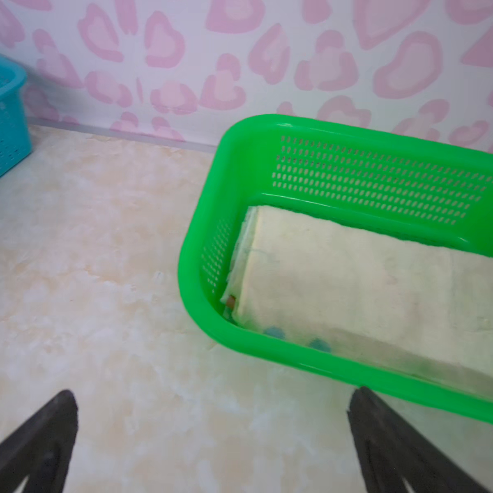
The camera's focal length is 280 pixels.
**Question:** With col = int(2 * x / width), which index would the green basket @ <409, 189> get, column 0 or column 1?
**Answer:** column 1

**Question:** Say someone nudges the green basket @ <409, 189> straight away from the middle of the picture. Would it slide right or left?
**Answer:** right

